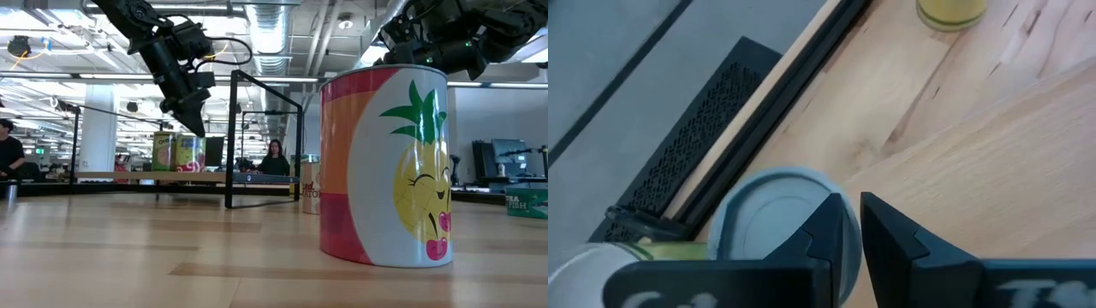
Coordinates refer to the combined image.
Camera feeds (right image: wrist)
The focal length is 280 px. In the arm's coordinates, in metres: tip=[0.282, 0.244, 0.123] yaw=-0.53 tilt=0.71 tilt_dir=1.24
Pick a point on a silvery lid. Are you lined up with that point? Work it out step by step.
Silvery lid: pixel (775, 218)
Spot straight below the gripper: (865, 233)
Error right in the image: about -0.033 m
Error up in the image: about -0.003 m
Image right, in the arm's axes = (cos(yaw), sin(yaw)) = (cos(-0.53), sin(-0.53)) = (0.863, -0.506)
Image up, in the arm's axes = (-sin(yaw), cos(yaw)) = (0.506, 0.863)
Move = error right * image right + error up * image up = -0.033 * (0.863, -0.506) + (-0.003) * (0.506, 0.863) = (-0.030, 0.014) m
Target = tip + move = (0.282, 0.244) + (-0.030, 0.014) = (0.252, 0.258) m
Distance to move = sqrt((-0.030)^2 + 0.014^2) = 0.033 m
Lined up (within 0.02 m)? 0.033 >= 0.02, so no
